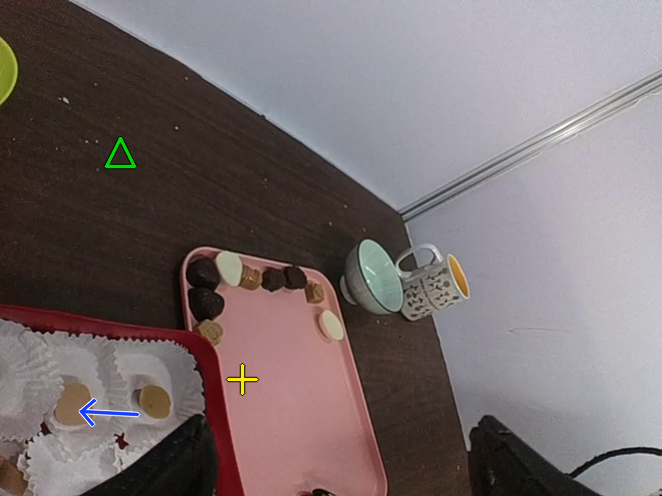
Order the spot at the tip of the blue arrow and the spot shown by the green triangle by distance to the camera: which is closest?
The spot at the tip of the blue arrow.
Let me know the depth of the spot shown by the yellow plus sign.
0.293 meters.
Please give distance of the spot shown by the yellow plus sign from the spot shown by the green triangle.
0.247 meters.
